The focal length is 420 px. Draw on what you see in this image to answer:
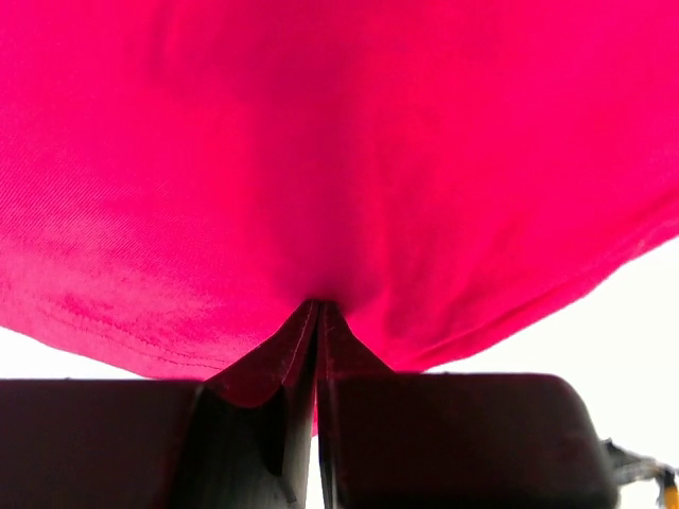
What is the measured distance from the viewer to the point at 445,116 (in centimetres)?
10.7

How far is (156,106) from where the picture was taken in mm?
109

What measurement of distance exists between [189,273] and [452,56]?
102mm

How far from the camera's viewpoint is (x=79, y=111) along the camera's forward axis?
109mm

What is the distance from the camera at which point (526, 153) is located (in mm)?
114

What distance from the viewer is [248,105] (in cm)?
10.7

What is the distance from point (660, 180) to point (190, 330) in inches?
6.21

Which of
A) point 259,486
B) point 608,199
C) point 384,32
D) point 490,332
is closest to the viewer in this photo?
point 259,486

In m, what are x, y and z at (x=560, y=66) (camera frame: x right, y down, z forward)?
(0.055, -0.048, 0.100)

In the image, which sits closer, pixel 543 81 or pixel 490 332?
pixel 543 81

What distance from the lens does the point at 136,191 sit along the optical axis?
0.403 feet

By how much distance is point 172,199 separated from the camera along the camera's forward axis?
12.4 centimetres

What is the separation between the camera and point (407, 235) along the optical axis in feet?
0.42

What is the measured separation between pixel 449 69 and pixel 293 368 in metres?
0.08

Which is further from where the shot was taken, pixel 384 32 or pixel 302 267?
pixel 302 267

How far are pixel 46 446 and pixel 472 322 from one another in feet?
0.43

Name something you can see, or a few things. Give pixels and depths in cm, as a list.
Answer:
- pinched red cloth (319,212): 12.3 cm

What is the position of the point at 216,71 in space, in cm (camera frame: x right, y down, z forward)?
(-3.0, -4.8, 10.3)
